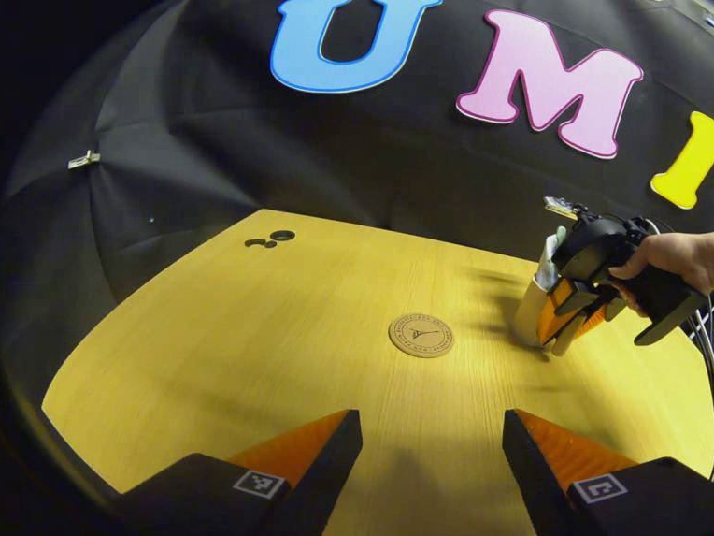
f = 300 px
estimated depth of the spot at pixel (672, 167) - 35.5 cm
farther of the spot at pixel (495, 130) and the spot at pixel (193, 389) - The spot at pixel (495, 130)
relative depth the spot at pixel (356, 393) wrt the spot at pixel (578, 489) - 23.0 cm
farther from lens, the spot at pixel (535, 320) or the spot at pixel (364, 451) - The spot at pixel (535, 320)
dist the spot at pixel (356, 393) to the spot at pixel (364, 451) - 7.2 cm
